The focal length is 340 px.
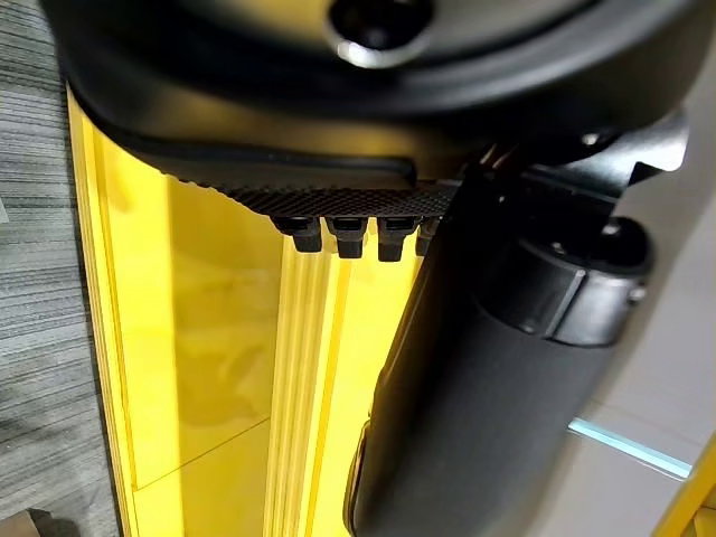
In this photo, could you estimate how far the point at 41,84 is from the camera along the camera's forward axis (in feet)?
1.60

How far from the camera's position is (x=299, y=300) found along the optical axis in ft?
0.85

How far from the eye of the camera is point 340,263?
228mm

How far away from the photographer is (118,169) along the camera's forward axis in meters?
0.44

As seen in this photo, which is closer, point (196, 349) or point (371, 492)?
point (371, 492)

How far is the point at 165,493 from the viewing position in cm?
68.6

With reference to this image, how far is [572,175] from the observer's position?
0.06 meters

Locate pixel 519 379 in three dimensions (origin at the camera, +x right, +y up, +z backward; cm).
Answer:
(2.8, -1.9, -6.5)

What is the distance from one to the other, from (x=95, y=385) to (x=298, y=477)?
64.0cm

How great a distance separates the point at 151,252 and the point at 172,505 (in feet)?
1.83

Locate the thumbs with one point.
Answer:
(482, 392)

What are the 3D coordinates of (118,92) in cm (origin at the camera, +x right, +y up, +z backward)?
(-4.0, 3.0, -5.3)

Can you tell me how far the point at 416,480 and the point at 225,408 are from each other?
0.76 meters

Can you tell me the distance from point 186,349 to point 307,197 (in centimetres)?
62.6

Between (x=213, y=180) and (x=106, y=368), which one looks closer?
(x=213, y=180)

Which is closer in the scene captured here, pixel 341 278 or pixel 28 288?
pixel 341 278

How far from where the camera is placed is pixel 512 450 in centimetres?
7.2

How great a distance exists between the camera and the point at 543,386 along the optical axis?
6.5 cm
